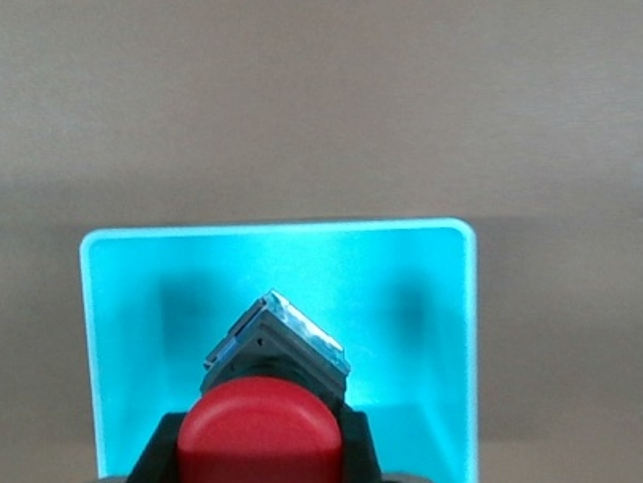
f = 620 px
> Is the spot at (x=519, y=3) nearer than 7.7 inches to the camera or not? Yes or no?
no
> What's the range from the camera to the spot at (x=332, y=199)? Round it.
~11 inches
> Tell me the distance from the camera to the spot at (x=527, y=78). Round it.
~11 inches
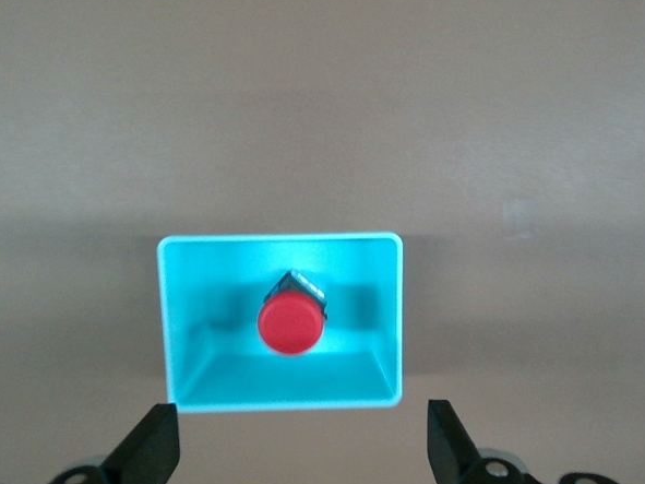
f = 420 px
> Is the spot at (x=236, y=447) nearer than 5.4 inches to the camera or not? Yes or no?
no
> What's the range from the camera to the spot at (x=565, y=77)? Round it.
~12 inches
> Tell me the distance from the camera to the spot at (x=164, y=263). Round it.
~10 inches
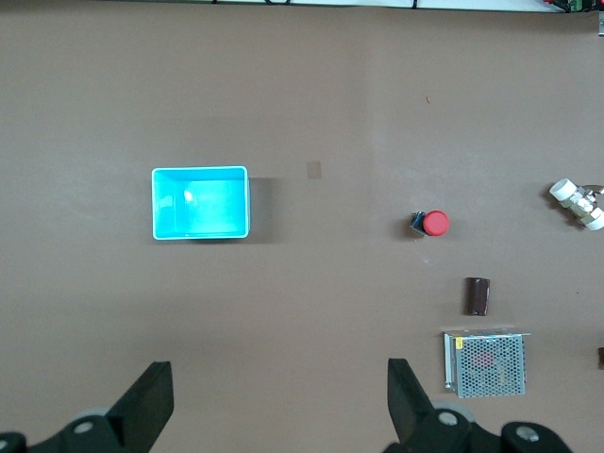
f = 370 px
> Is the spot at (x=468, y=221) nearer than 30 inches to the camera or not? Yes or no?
yes
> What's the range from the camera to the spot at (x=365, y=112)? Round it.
~25 inches
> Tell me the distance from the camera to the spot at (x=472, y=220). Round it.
~25 inches
